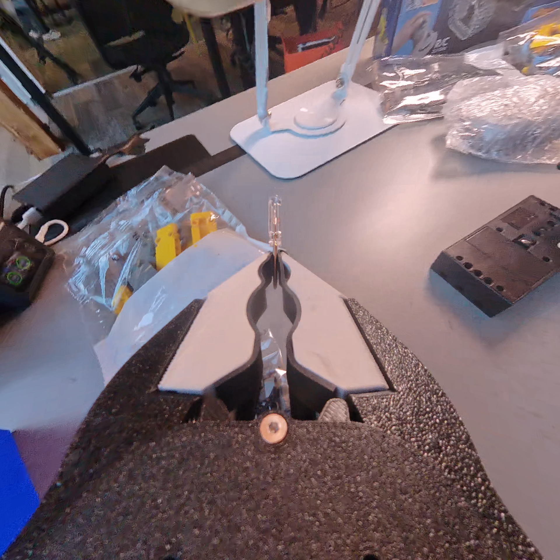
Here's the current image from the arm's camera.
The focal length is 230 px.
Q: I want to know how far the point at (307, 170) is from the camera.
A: Approx. 29.1 centimetres
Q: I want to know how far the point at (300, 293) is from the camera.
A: Approx. 10.1 centimetres
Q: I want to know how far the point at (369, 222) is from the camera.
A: Approx. 24.1 centimetres
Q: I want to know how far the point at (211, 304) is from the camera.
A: Approx. 9.4 centimetres
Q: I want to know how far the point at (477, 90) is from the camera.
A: Approx. 26.6 centimetres
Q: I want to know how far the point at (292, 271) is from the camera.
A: Approx. 11.6 centimetres
